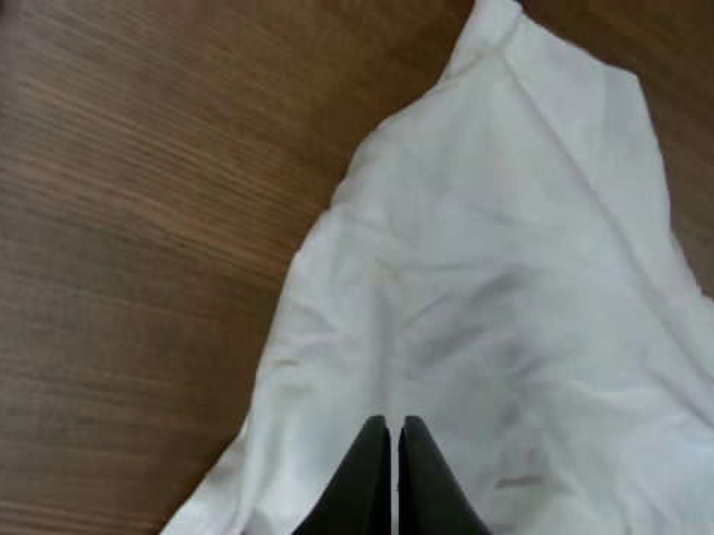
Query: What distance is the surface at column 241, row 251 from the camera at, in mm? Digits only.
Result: 193
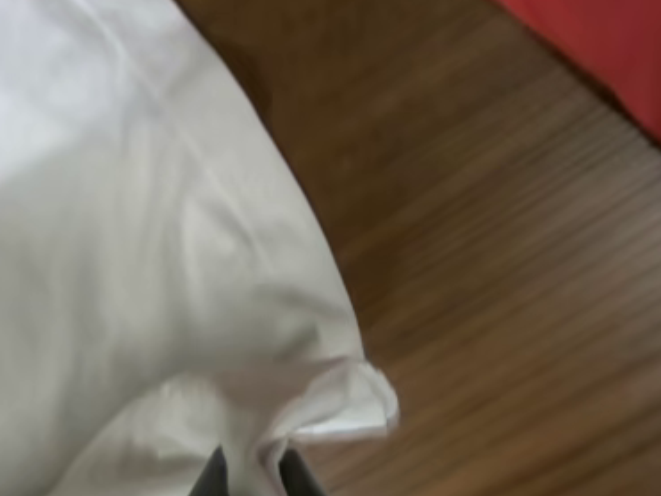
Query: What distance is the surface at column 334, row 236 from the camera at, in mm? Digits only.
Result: 217
